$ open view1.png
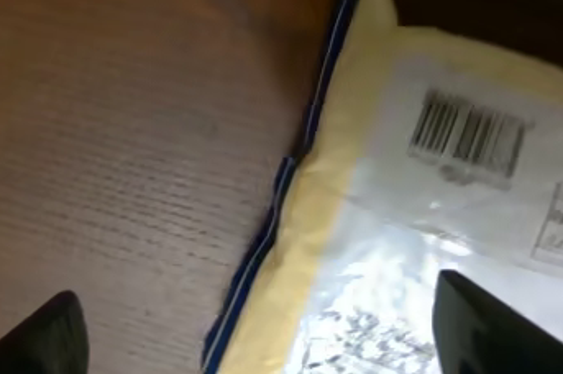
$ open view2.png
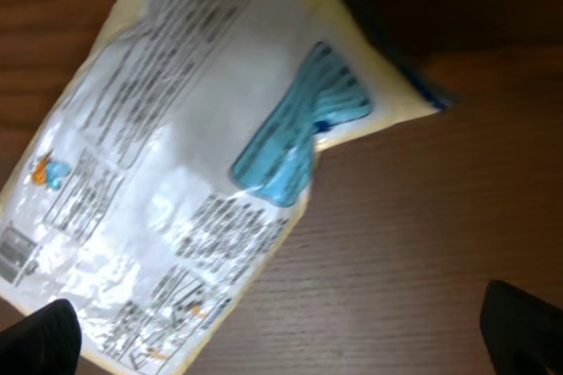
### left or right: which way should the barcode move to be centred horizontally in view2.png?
Right.

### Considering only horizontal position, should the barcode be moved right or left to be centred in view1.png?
Left.

